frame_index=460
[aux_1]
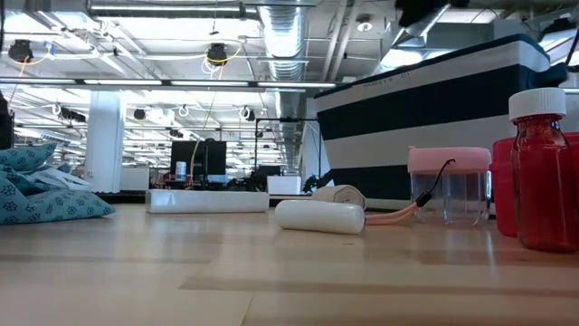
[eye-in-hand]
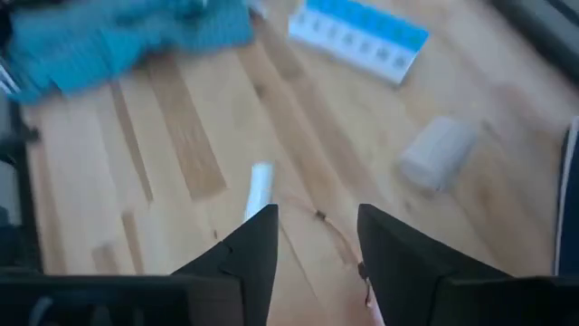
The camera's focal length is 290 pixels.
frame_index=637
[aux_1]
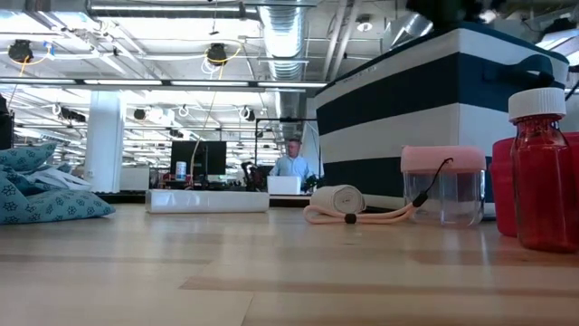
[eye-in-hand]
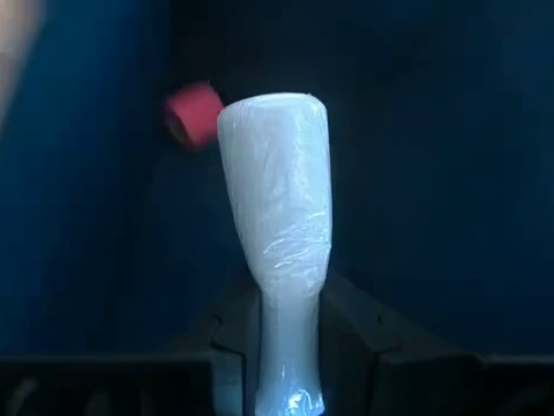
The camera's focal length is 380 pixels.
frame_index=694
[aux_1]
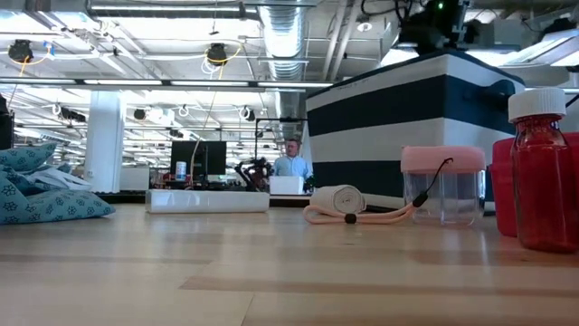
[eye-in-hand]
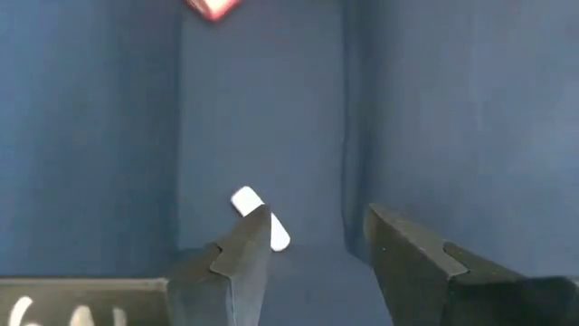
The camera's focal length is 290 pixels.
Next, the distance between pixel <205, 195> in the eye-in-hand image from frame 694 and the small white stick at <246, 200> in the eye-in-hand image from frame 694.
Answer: About 46mm
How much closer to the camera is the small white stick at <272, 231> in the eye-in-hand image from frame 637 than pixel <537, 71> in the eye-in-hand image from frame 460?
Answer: 332mm
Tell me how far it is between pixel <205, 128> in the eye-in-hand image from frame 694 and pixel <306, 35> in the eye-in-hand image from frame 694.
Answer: About 171mm
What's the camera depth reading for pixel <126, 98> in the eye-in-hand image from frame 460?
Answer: About 430mm
